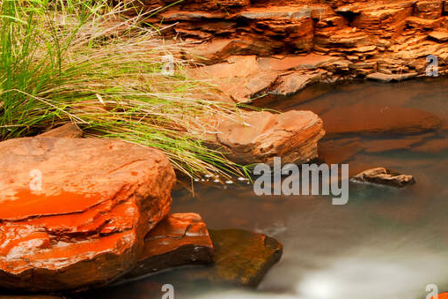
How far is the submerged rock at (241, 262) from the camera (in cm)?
354.7
